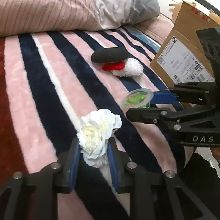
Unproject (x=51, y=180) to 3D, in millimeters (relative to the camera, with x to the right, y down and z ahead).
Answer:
(-32, 41, 60)

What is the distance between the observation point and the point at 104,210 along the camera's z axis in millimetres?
97

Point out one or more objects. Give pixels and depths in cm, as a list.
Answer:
- white fabric flower (97, 131): 11.3 cm
- striped blanket (10, 92): 12.6 cm

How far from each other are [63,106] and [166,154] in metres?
0.156

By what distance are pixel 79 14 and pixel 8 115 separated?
270 mm

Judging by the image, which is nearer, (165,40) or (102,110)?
(102,110)

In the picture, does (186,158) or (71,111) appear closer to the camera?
(71,111)

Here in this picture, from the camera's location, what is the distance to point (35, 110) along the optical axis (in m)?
0.129

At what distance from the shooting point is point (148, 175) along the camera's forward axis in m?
0.070

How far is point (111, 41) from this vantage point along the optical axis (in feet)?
0.971

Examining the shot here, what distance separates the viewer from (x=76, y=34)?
26.8 centimetres

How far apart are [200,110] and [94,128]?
0.111 m

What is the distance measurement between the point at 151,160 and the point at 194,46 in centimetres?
21.1

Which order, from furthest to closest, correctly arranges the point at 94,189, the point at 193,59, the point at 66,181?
1. the point at 193,59
2. the point at 94,189
3. the point at 66,181

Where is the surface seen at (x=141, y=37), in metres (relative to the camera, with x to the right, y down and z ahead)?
(0.126, -0.268, 0.414)

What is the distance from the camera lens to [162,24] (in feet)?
1.501

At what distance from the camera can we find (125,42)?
326 millimetres

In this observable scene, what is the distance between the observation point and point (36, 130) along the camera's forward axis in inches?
4.61
